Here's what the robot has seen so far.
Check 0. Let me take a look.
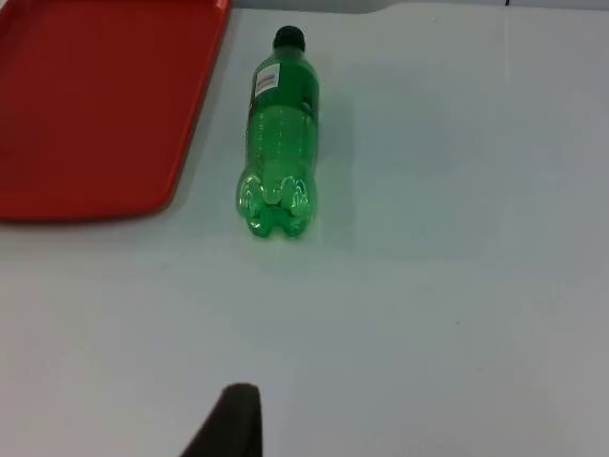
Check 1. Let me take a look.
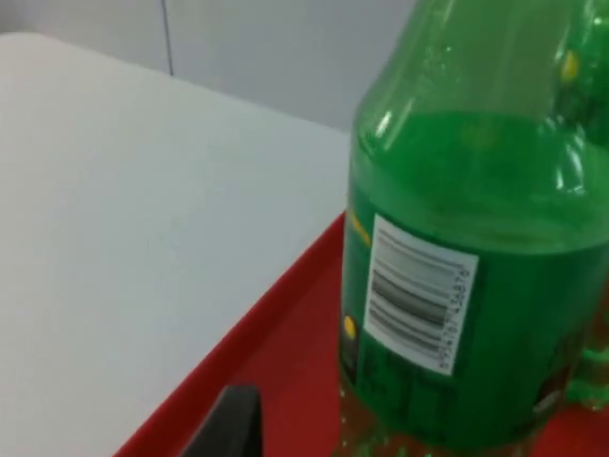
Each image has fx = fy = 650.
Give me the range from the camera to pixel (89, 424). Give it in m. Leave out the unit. 0.275
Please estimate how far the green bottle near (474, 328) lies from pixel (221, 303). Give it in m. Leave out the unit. 0.218
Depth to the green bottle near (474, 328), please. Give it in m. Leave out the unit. 0.136
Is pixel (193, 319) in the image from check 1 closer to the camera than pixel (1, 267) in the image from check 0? yes
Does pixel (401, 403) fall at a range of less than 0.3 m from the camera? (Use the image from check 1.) yes
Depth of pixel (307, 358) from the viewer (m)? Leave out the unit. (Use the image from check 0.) 0.438
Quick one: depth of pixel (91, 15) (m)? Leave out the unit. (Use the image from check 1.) 0.604
